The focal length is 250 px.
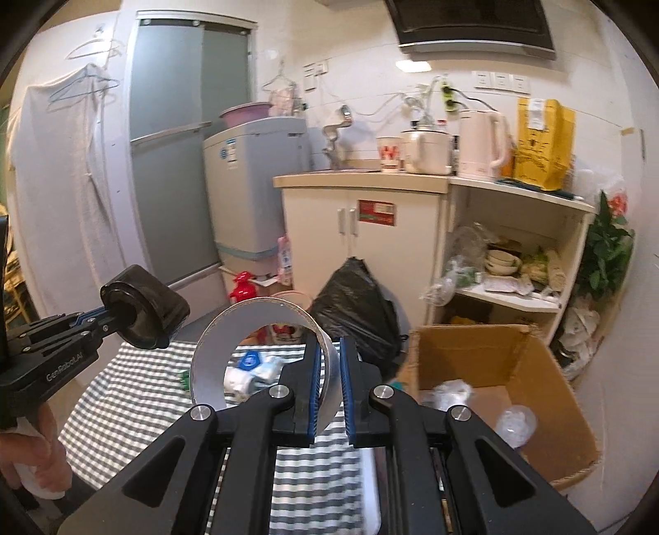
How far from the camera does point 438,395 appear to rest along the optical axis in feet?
0.90

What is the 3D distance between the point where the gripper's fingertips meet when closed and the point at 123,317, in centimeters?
16.0

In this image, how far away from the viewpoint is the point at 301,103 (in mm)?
1287

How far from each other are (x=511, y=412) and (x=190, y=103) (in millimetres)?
1833

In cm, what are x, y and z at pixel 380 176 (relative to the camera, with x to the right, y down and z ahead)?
(16.7, -32.4, 76.9)

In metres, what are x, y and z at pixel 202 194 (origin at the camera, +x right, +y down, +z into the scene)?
(-0.750, -0.489, 1.325)

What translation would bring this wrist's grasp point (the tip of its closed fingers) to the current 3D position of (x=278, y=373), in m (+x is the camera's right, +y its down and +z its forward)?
(-0.092, 0.137, 0.295)

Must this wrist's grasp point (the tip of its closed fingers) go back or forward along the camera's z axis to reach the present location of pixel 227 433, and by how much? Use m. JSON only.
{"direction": "back", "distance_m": 0.070}

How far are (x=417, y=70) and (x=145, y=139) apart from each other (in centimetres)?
141.5

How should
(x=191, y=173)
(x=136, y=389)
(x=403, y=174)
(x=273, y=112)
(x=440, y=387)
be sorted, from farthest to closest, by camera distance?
(x=273, y=112)
(x=191, y=173)
(x=403, y=174)
(x=136, y=389)
(x=440, y=387)

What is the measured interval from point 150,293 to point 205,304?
152.2 centimetres

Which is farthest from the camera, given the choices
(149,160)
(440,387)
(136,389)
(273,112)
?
(273,112)

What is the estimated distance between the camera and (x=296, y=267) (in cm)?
121.4

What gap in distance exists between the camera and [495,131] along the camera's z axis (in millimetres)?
574

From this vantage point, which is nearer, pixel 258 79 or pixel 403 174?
pixel 403 174

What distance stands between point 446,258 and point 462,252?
0.282 feet

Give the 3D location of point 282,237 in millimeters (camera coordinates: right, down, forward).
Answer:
(-213, -179, 1147)

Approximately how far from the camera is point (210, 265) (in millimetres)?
1494

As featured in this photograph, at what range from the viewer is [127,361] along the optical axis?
0.42 metres

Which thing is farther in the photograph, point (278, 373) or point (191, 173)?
point (191, 173)

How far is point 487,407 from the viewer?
0.35 meters

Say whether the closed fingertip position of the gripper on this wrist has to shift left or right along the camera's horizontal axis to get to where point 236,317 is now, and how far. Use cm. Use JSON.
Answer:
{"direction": "left", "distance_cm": 5.7}

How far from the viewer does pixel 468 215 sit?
97.6 centimetres

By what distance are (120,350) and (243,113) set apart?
1256mm

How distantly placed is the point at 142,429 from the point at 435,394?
0.46 meters

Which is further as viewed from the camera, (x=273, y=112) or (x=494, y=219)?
(x=273, y=112)

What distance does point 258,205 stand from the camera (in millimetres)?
1122
